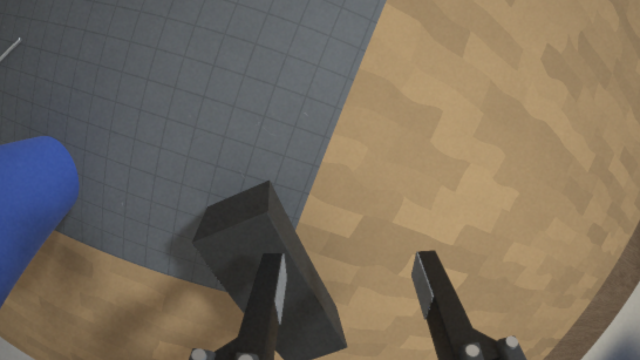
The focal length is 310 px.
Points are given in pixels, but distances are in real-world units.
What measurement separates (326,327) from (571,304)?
379 millimetres

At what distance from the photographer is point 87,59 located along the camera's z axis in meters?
0.134

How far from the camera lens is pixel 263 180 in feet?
0.577

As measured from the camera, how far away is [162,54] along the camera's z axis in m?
0.142

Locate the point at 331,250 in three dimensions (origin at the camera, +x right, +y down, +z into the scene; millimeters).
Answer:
(7, 47, 200)

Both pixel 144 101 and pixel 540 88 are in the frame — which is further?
pixel 540 88

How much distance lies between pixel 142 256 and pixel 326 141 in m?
0.148

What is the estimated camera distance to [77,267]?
0.180 m

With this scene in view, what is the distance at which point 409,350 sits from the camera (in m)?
0.256

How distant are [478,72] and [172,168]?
0.199 meters

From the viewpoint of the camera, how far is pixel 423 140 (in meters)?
0.181

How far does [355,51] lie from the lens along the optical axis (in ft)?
0.513

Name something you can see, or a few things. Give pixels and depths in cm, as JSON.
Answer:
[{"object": "block", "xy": [237, 262], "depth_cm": 14.4}, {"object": "cup", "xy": [16, 215], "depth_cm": 9.2}]

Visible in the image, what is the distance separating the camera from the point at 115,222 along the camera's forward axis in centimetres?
17.2

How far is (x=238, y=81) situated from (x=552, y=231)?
299mm

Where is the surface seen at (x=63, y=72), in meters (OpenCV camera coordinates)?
(-0.159, -0.064, 0.133)

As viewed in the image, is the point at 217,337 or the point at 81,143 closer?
the point at 81,143

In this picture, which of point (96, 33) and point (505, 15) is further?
point (505, 15)
